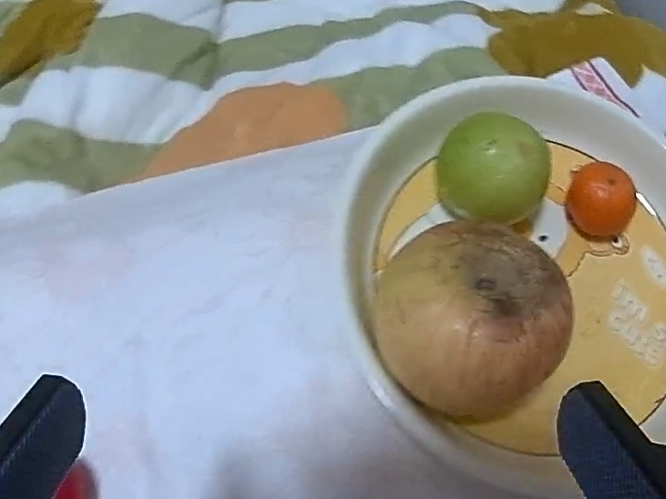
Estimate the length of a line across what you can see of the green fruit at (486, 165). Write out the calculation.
Actual span ≈ 5.0 cm
Edge pixels: (436, 159), (549, 174)
Span in pixels = √((549 − 436)² + (174 − 159)²) = 114 px
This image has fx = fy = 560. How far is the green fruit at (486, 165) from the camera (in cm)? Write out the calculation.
Depth = focal length × actual span ÷ span in pixels = 560 × 5.0 ÷ 114 = 24.6 cm
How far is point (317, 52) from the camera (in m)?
0.560
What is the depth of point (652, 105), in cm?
43.3
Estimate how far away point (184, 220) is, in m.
0.267
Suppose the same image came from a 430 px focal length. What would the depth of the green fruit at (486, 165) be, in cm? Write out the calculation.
Depth = focal length × actual span ÷ span in pixels = 430 × 5.0 ÷ 114 = 18.9 cm
